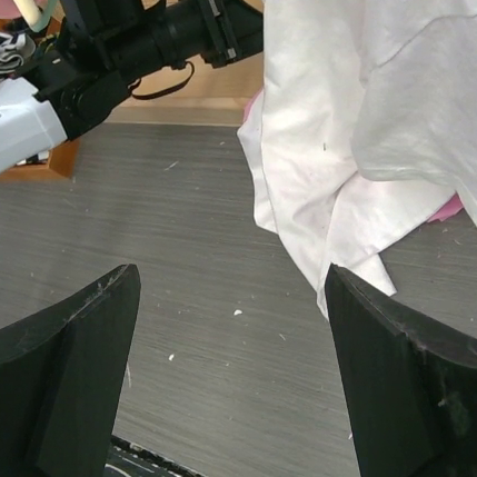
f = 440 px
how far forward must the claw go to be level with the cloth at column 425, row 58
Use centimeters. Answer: 11.8
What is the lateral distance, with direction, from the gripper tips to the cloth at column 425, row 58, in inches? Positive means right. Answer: +3.8
